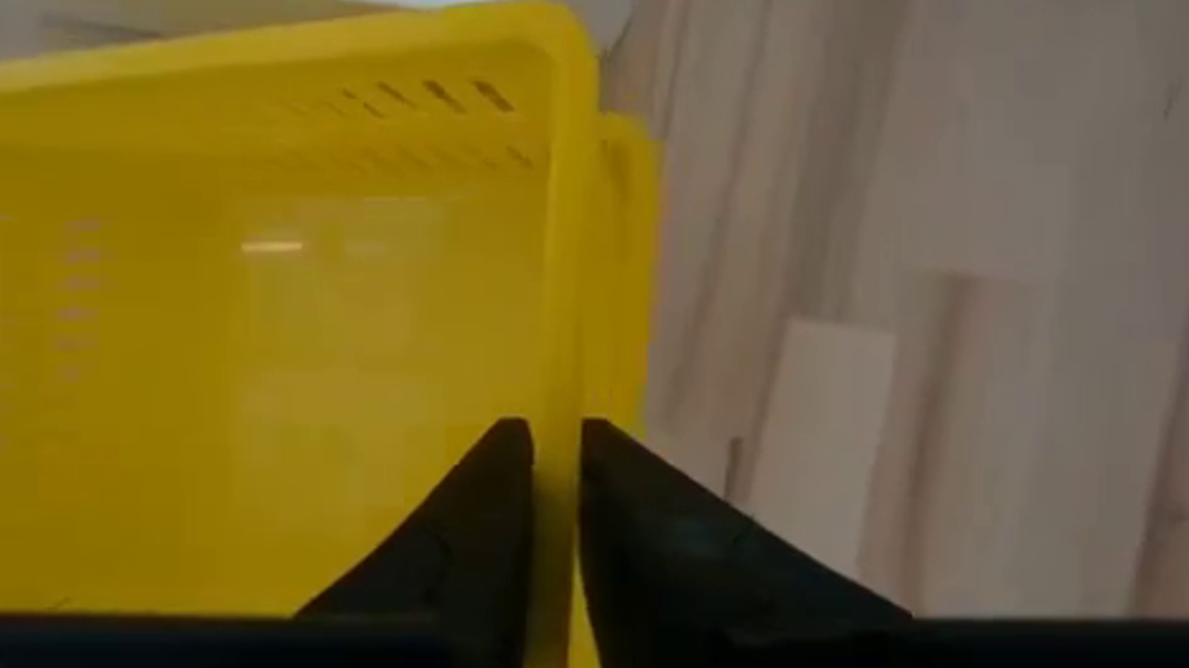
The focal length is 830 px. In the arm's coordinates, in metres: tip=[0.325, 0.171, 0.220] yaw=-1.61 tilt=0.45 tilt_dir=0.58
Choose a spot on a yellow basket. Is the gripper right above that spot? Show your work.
Yellow basket: at (156, 288)
Spot straight below the gripper: (675, 375)
Offset right in the image ≈ -0.109 m
Offset up in the image ≈ 0.028 m
Image right, in the arm's axes = (cos(yaw), sin(yaw)) = (cos(-1.61), sin(-1.61)) = (-0.039, -0.999)
Image up, in the arm's axes = (-sin(yaw), cos(yaw)) = (0.999, -0.039)
Move = offset right × image right + offset up × image up = -0.109 × (-0.039, -0.999) + 0.028 × (0.999, -0.039) = (0.032, 0.108) m
New position = tip + move = (0.325, 0.171) + (0.032, 0.108) = (0.357, 0.279) m
Length of the move = √(0.032² + 0.108²) = 0.113 m
Lined up (within 0.02 m)? 0.113 ≥ 0.02, so no
